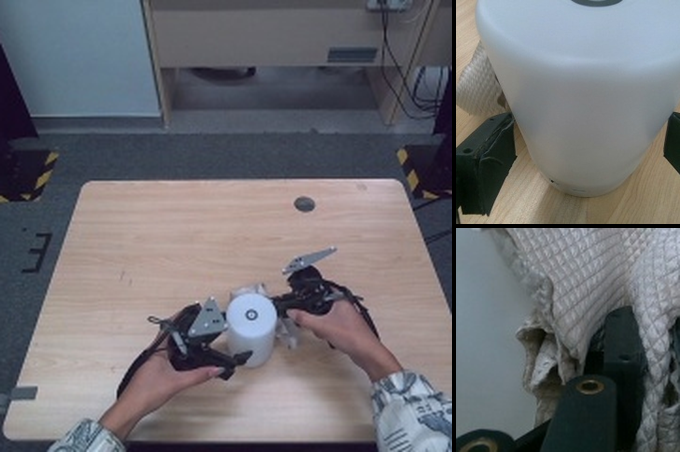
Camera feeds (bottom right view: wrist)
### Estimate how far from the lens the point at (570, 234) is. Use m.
Somewhere near 0.091 m.

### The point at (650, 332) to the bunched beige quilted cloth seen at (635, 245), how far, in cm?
Straight line: 3.5 cm.

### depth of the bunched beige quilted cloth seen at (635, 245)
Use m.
Depth: 0.103 m.

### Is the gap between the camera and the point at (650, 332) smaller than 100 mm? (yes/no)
yes

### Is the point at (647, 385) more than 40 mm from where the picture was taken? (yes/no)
yes

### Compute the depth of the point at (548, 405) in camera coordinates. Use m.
Depth: 0.109 m.

